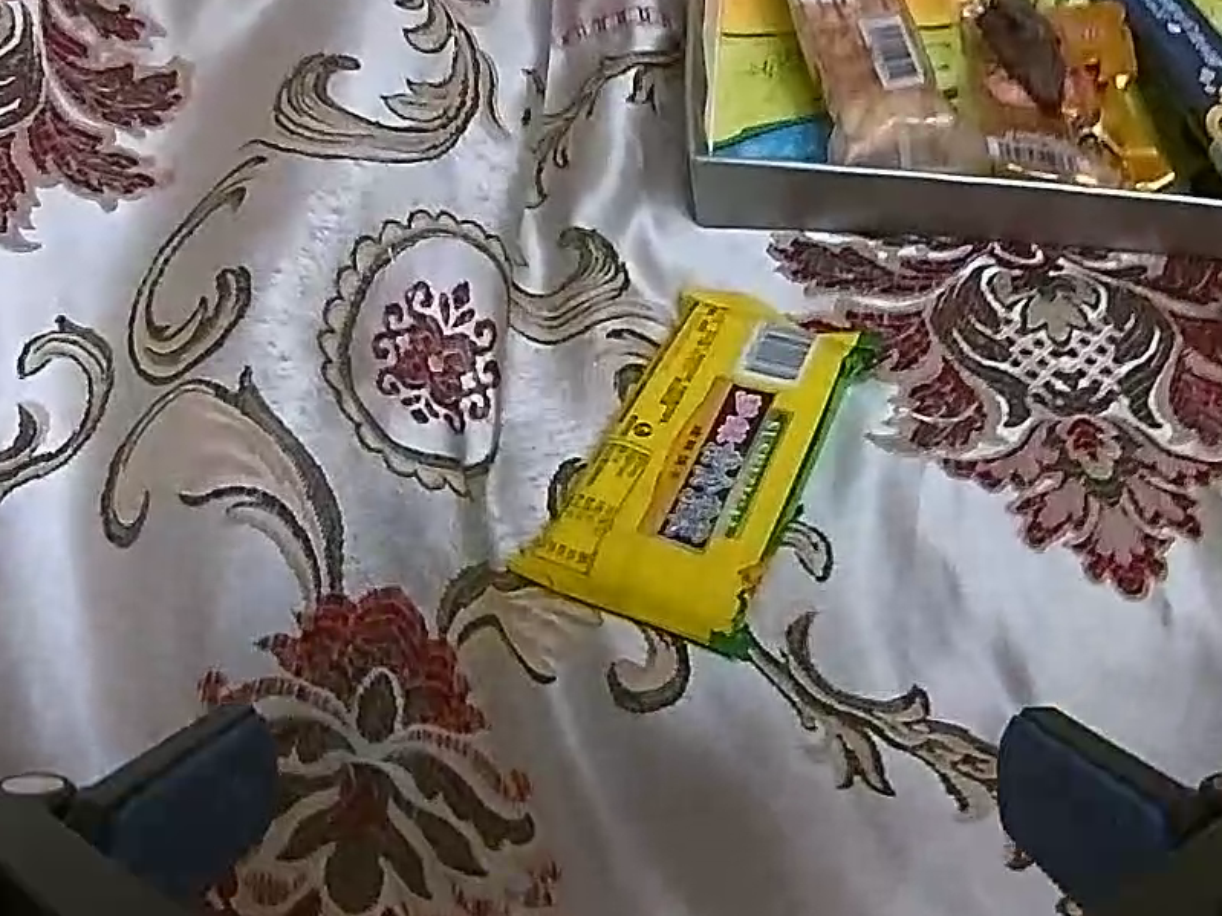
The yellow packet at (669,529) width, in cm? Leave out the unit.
5.1

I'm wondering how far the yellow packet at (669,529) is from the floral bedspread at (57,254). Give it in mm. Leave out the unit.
184

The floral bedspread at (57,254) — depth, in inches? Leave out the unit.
11.1

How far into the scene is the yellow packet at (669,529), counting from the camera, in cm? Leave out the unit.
27.1

